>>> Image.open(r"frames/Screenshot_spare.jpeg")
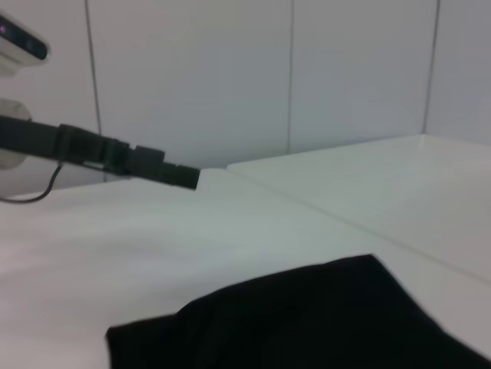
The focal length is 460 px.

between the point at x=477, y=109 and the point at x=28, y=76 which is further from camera The point at x=477, y=109
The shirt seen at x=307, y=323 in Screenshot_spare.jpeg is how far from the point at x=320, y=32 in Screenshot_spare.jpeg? Around 714 mm
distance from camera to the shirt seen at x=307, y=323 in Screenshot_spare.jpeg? Around 380 mm
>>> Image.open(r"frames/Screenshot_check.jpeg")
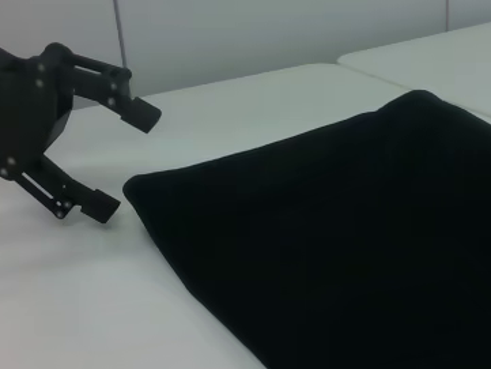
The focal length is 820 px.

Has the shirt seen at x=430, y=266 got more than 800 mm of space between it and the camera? Nope
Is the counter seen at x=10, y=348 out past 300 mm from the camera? Yep
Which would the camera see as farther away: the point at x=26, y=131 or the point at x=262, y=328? The point at x=26, y=131
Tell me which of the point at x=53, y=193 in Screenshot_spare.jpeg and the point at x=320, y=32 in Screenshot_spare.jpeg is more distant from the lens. The point at x=320, y=32 in Screenshot_spare.jpeg
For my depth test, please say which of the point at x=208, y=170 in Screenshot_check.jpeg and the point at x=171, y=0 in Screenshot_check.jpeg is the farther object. The point at x=171, y=0 in Screenshot_check.jpeg
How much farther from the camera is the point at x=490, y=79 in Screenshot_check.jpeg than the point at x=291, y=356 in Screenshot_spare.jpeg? 399 mm
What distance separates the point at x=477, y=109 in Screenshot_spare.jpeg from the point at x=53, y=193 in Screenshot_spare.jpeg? Around 903 mm
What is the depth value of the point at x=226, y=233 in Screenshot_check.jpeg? Around 474 mm
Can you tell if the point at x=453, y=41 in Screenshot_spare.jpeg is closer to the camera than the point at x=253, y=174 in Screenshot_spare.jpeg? Nope
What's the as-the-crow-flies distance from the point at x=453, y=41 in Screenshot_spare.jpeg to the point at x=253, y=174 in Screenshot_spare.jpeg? Around 609 mm
